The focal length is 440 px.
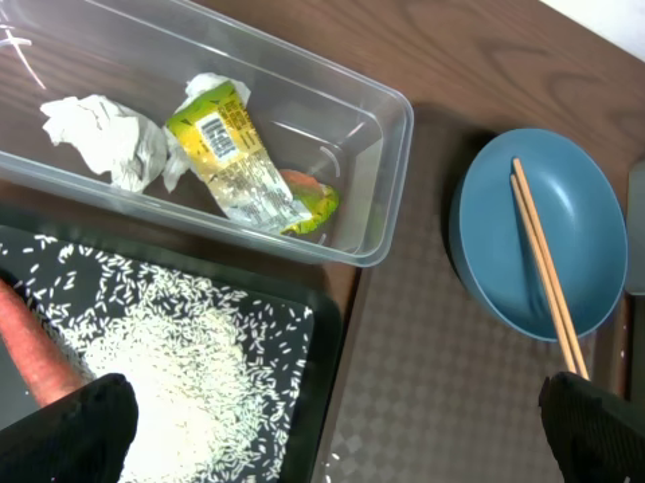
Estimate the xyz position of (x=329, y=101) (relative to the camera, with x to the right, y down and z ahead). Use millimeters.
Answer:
(6, -108, 337)

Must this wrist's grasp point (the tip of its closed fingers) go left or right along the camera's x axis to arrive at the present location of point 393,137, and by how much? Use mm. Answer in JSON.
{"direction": "right", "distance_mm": 51}

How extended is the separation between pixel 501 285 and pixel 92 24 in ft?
1.360

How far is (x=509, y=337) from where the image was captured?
0.425 meters

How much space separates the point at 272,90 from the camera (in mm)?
339

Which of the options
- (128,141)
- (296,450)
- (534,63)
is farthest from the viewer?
(534,63)

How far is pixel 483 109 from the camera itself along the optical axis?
1.521 ft

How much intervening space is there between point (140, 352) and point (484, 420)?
0.307 m

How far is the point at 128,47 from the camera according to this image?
334 millimetres

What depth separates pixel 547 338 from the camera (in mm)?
375

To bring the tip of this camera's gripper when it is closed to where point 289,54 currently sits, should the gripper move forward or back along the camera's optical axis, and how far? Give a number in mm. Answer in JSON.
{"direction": "forward", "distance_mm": 202}

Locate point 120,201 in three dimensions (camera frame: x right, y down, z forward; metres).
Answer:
(-0.128, -0.025, 0.279)

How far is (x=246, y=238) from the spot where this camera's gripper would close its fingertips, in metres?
0.226

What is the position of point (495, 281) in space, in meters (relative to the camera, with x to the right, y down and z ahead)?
(0.171, 0.039, 0.427)

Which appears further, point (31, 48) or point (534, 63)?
point (534, 63)

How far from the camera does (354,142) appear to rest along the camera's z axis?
378 millimetres

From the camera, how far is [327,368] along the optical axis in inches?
14.27

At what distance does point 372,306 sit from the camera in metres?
0.385

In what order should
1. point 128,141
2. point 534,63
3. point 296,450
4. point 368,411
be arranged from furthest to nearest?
point 534,63, point 368,411, point 296,450, point 128,141

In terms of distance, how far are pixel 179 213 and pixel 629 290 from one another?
0.479 meters

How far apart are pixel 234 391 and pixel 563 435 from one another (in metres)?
0.286

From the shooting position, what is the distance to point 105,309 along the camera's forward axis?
31.9 centimetres

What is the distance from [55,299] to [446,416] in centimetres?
33.2

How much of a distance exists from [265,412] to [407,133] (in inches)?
9.37

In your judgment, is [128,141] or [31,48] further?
[31,48]

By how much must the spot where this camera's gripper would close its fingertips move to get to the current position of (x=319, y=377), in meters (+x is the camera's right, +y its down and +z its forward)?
(-0.005, 0.078, 0.264)
